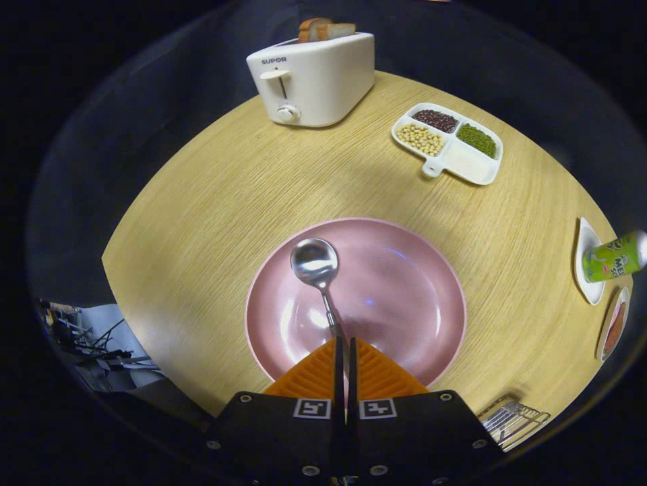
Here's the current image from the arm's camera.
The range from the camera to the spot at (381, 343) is 188 millimetres.
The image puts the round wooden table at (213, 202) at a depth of 284 millimetres.
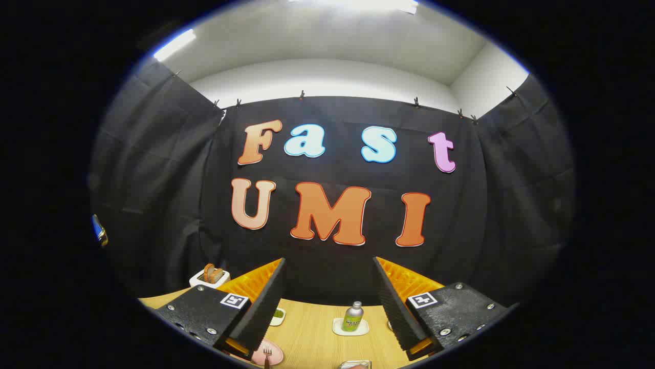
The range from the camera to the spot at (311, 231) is 757 millimetres.
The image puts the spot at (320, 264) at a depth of 730 millimetres.
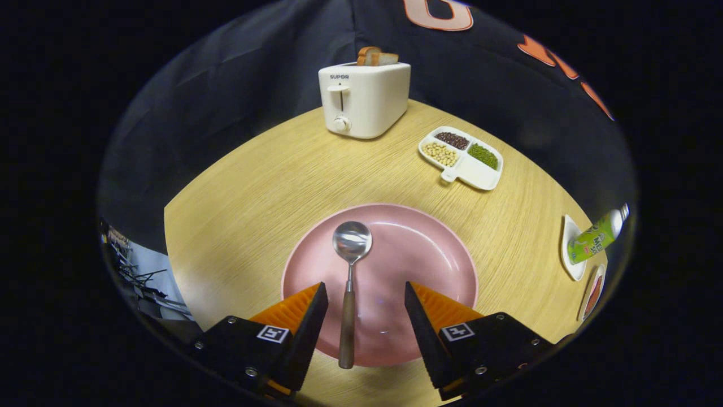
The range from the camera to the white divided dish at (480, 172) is 279 millimetres.
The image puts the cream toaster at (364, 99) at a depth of 252 millimetres.
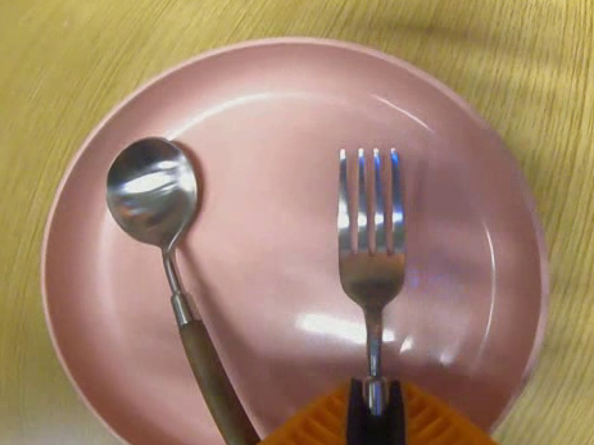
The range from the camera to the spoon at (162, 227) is 178 millimetres.
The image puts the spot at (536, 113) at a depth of 164 millimetres.
